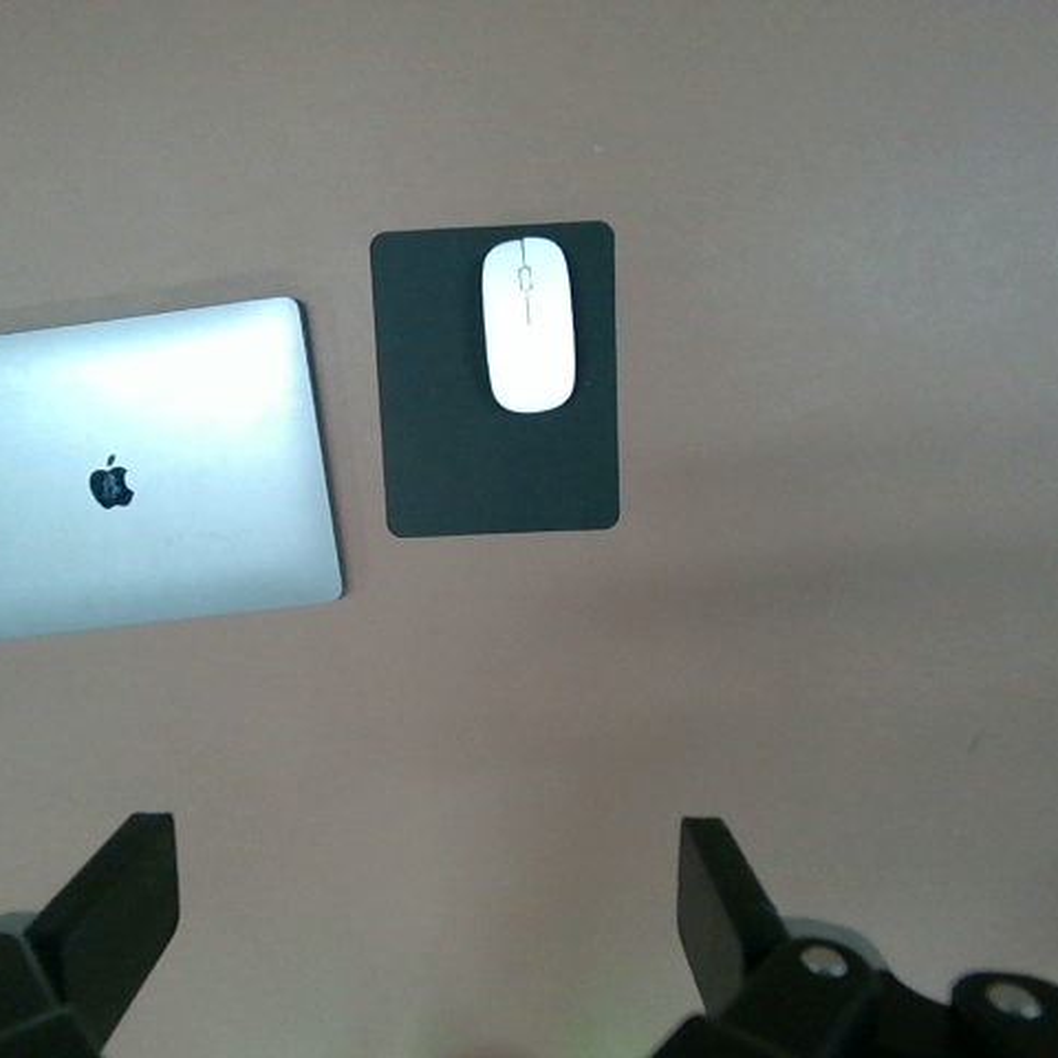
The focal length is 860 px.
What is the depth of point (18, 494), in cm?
60.7
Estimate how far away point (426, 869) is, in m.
0.66
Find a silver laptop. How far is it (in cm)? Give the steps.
Position in the image: (100, 474)
Edges: (85, 324), (125, 623)
Size in the image = sqrt((125 - 85)**2 + (623 - 324)**2) = 302 px
Actual size ~ 21.4 cm
Depth = focal length * actual size / size in the image = 860 * 21.4 / 302 = 60.9 cm
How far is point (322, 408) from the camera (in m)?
0.60
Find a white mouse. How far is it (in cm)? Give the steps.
Position in the image: (530, 340)
Edges: (522, 238), (535, 410)
Size in the image = sqrt((535 - 522)**2 + (410 - 238)**2) = 172 px
Actual size ~ 11.2 cm
Depth = focal length * actual size / size in the image = 860 * 11.2 / 172 = 56.0 cm
